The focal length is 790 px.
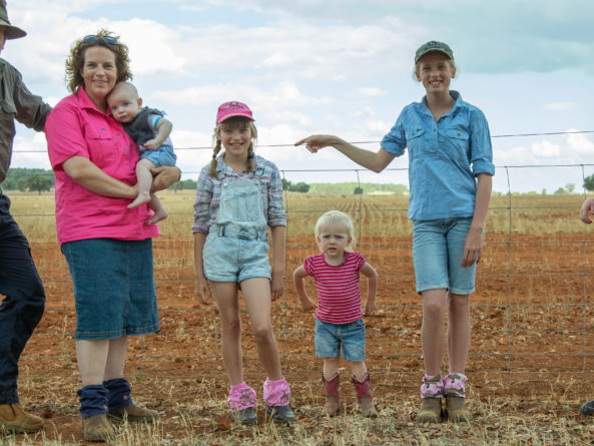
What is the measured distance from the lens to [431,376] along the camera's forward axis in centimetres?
494

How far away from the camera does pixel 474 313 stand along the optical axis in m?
9.45

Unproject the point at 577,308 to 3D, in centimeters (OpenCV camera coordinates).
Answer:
(358, 109, 992)

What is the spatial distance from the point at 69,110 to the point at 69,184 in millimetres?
435

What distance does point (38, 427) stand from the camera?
4962 mm

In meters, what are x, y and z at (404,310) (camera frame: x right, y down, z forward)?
(1.36, 1.11, 9.93)

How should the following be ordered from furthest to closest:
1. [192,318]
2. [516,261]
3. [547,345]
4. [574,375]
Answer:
1. [516,261]
2. [192,318]
3. [547,345]
4. [574,375]

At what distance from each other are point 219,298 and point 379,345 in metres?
3.48

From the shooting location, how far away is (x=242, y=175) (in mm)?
4938

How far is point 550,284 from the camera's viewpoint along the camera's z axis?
11.6 meters

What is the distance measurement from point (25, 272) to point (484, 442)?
116 inches

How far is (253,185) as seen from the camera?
4.93 meters

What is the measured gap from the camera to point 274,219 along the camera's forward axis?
5.01 meters

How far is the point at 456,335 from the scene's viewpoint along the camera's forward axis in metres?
4.95

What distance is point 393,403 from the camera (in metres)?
5.61

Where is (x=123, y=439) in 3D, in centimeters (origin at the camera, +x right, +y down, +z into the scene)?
(-100, 125, 453)

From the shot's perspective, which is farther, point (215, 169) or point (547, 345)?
point (547, 345)

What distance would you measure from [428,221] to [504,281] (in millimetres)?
7653

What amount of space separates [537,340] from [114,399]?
4.81 meters

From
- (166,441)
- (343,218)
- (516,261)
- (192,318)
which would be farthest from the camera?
(516,261)

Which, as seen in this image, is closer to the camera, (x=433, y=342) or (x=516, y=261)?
(x=433, y=342)

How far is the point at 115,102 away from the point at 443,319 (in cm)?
240
